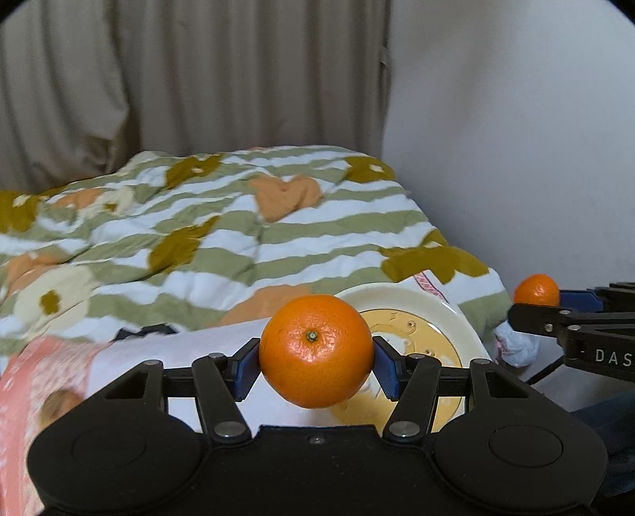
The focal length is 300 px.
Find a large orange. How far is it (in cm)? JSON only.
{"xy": [316, 350], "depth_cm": 12.3}
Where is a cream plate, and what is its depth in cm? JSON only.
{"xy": [401, 295], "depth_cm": 34.6}
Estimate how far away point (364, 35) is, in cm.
95.0
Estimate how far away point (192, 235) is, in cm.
69.4
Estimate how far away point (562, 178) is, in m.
0.48
